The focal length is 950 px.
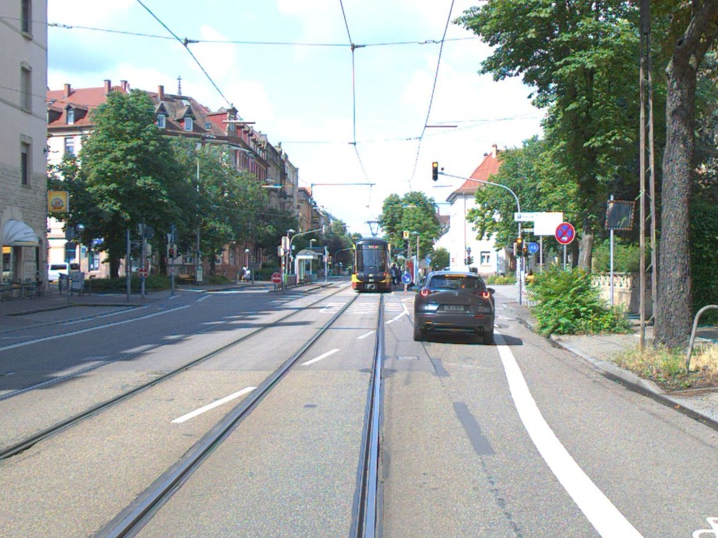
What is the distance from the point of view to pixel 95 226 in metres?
68.9

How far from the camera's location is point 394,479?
283 inches

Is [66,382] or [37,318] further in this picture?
[37,318]

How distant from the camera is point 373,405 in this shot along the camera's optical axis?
1100 cm

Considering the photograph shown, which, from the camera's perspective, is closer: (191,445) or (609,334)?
(191,445)

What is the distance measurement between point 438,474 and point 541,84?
70.4ft

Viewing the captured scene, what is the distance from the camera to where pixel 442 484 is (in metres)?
6.94

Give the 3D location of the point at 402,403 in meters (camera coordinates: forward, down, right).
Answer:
(11.18, 1.50, 0.51)

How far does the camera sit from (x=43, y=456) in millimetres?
7944

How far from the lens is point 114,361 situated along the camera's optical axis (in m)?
16.8

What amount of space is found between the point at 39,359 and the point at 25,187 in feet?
104

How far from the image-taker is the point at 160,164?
6690 centimetres

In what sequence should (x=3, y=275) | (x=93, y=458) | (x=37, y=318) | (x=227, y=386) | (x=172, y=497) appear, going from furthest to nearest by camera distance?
(x=3, y=275), (x=37, y=318), (x=227, y=386), (x=93, y=458), (x=172, y=497)

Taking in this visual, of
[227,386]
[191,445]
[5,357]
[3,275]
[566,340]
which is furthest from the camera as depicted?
[3,275]

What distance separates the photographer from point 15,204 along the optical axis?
149 feet

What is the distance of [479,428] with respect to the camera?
955 centimetres

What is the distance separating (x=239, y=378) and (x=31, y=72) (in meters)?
38.2

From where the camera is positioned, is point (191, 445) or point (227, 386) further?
point (227, 386)

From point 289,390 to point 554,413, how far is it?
3532mm

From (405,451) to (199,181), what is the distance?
70.6 metres

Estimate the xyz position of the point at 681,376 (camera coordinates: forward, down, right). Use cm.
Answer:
(1363, 150, 469)

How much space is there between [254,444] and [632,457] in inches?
131

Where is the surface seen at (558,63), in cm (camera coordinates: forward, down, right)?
(2483, -516, 524)
